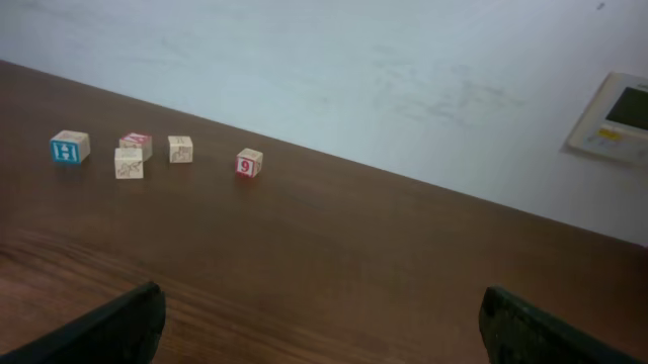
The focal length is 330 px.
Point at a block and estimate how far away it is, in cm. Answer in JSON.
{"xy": [71, 142], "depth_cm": 40.6}
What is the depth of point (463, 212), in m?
0.56
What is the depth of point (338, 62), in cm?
56.1
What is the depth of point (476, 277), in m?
0.41
